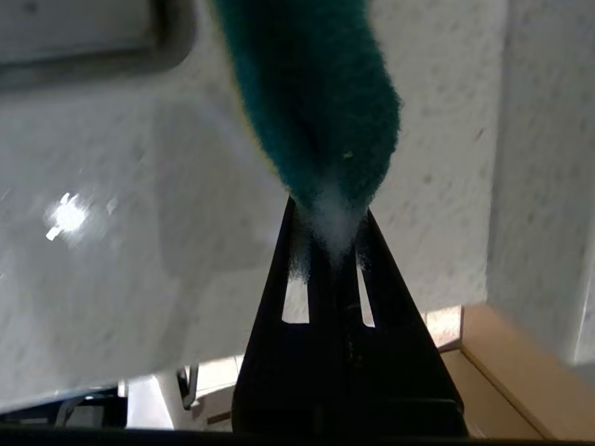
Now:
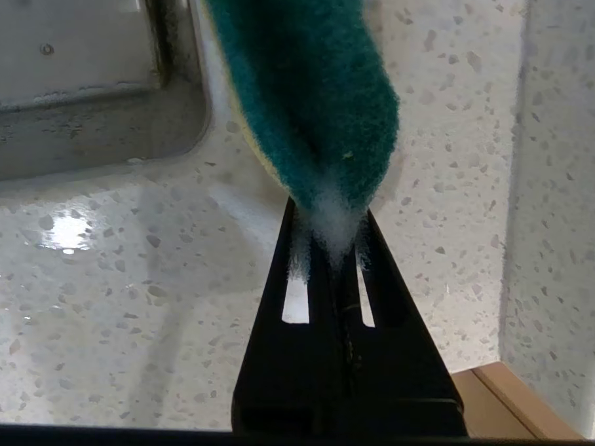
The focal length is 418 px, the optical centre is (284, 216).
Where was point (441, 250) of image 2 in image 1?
[430, 227]
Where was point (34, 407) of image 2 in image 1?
[44, 363]
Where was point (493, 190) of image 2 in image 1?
[478, 173]
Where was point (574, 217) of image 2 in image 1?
[552, 197]
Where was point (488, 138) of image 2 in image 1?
[474, 123]
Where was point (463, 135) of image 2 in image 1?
[451, 120]
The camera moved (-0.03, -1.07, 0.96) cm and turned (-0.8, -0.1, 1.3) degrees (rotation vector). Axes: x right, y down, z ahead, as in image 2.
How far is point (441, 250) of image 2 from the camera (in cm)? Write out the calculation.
Match in image 1: (430, 227)
Lens distortion: small
Corrected for the turn = (430, 227) rotated by (0.8, 0.1, -1.3) degrees = (431, 218)
Disparity in y = 218 - 250 = -32 px
Pixels from centre = 218 - 216 = 2 px
Depth = (focal length * move down - pixels from centre * move ahead) / disparity = (418 * (-1.07) - 2 * 0.96) / (-32) = (-447.26 - 1.92) / (-32) = -449.18 / (-32) = 14.0 cm
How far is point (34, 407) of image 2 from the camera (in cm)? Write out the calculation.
Match in image 1: (44, 363)
Lens distortion: small
Corrected for the turn = (44, 363) rotated by (0.8, 0.1, -1.3) degrees = (49, 362)
Disparity in y = 362 - 407 = -45 px
Pixels from centre = 362 - 216 = 146 px
Depth = (focal length * move down - pixels from centre * move ahead) / disparity = (418 * (-1.07) - 146 * 0.96) / (-45) = (-447.26 - 140.16) / (-45) = -587.42 / (-45) = 13.1 cm
